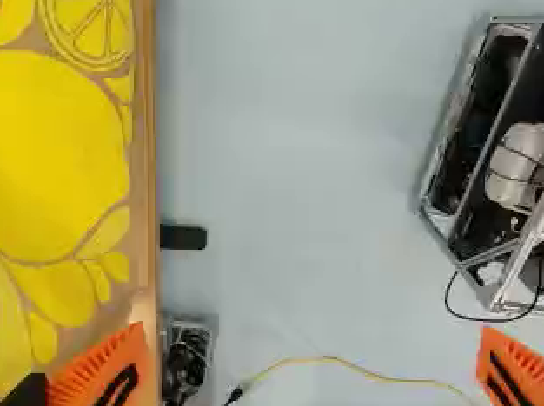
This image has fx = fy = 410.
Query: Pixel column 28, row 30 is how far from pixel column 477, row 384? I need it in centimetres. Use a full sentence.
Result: The segment joining pixel column 477, row 384 and pixel column 28, row 30 has a length of 185 cm.
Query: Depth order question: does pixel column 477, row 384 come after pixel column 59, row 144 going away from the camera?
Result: yes
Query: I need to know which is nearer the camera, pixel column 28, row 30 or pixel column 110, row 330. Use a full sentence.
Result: Of pixel column 28, row 30 and pixel column 110, row 330, the lower depth value goes to pixel column 28, row 30.
